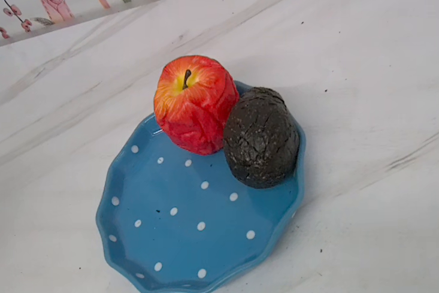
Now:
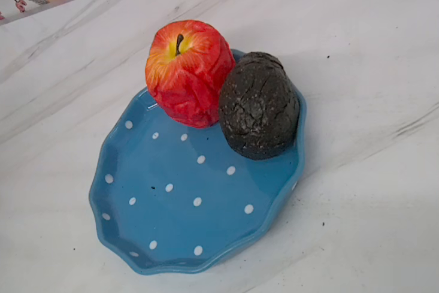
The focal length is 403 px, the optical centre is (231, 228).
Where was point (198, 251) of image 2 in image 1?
[202, 274]
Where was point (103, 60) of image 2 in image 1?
[109, 83]
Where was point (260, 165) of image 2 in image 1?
[262, 193]
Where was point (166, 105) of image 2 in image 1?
[172, 134]
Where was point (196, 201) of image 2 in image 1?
[200, 225]
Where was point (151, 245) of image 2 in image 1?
[157, 267]
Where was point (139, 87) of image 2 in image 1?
[145, 113]
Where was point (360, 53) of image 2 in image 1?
[356, 89]
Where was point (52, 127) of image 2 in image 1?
[58, 148]
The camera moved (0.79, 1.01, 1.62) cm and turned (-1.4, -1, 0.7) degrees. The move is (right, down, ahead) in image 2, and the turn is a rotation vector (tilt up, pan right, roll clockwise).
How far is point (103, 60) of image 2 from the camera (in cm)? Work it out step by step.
Match in image 1: (109, 83)
Lens distortion: small, but non-square pixels can throw off triangulation
Estimated depth: about 47.7 cm
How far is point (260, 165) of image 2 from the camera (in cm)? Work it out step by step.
Match in image 1: (262, 193)
Lens distortion: small, but non-square pixels can throw off triangulation
Estimated depth: about 30.9 cm
